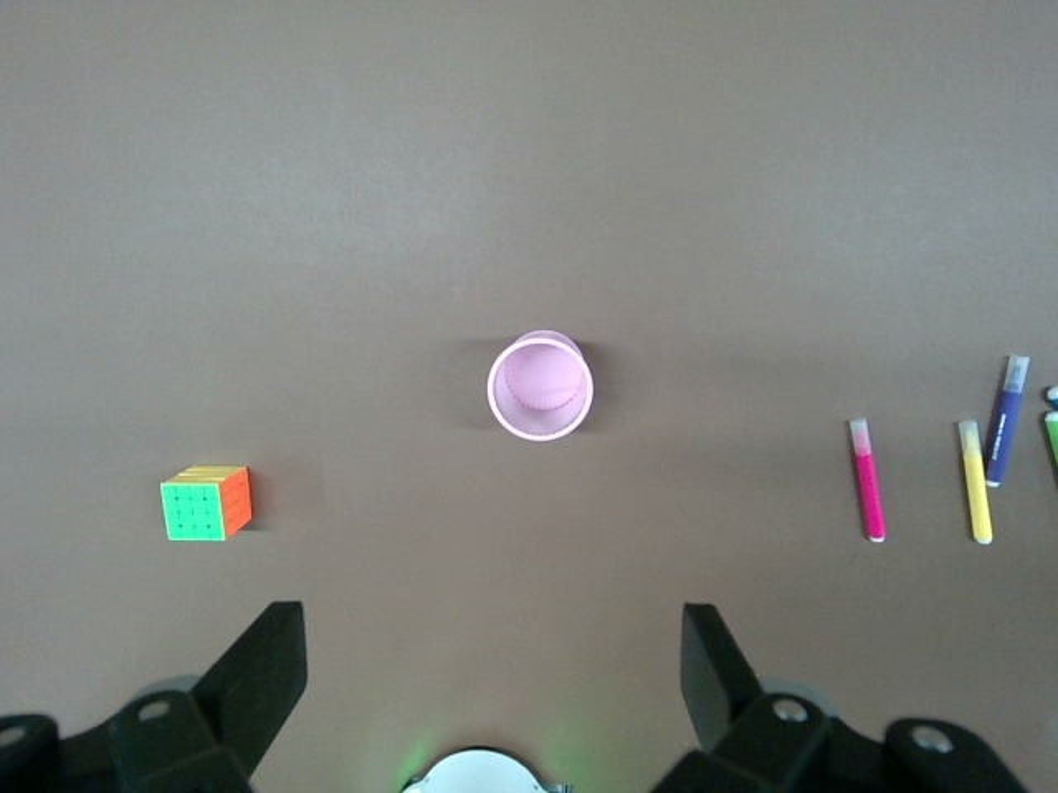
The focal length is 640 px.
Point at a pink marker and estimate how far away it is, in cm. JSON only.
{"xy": [868, 479], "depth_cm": 64.0}
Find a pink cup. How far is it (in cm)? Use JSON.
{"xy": [541, 389], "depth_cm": 63.4}
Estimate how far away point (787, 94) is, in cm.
57.8
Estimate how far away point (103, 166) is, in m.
0.620
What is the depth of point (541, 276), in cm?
62.2
